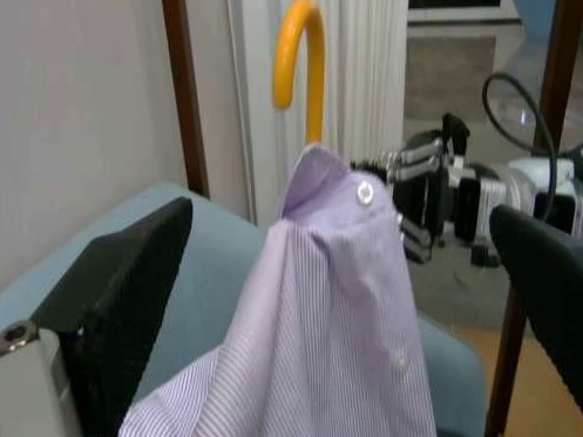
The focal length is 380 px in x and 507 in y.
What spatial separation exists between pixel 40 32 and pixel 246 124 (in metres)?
0.673

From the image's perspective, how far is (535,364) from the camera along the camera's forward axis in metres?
1.293

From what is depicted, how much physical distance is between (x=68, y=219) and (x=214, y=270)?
260 mm

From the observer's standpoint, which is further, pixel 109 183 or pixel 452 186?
pixel 109 183

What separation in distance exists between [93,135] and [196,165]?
0.222 m

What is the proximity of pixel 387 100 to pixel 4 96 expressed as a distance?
2.943 ft

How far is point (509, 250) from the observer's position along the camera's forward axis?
0.372 feet

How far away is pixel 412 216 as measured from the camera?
0.345m

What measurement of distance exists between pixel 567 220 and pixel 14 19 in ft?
2.392

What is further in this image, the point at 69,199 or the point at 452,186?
the point at 69,199

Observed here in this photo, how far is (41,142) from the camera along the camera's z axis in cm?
60.5

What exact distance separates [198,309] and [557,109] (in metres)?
0.743

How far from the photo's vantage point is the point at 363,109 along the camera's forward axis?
1110mm

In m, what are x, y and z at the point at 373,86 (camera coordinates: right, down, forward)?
(0.242, -0.292, 1.105)

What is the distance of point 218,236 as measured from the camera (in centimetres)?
76.4

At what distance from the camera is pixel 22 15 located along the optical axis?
1.857 ft

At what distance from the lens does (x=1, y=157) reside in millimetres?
550

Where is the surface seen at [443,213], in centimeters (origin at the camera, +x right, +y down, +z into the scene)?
(14.0, -0.3, 34.0)

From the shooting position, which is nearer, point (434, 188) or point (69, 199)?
point (434, 188)

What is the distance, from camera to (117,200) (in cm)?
75.3

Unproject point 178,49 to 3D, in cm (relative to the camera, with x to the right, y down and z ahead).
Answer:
(-23.9, -27.0, 81.9)
